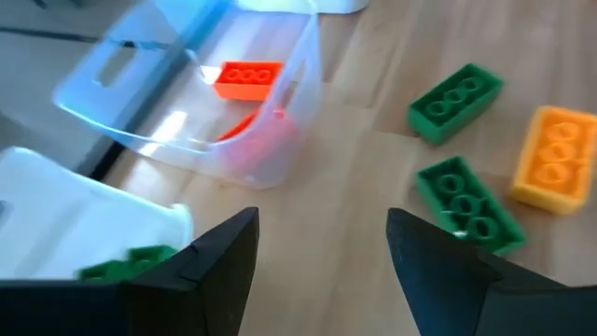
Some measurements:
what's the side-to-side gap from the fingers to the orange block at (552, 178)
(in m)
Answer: I'd say 0.140 m right.
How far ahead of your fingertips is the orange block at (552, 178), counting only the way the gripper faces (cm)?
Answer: Something like 7.0 cm.
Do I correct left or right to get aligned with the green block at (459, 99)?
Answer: Right, I think.
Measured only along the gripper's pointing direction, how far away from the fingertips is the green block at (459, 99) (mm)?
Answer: 134 mm forward.
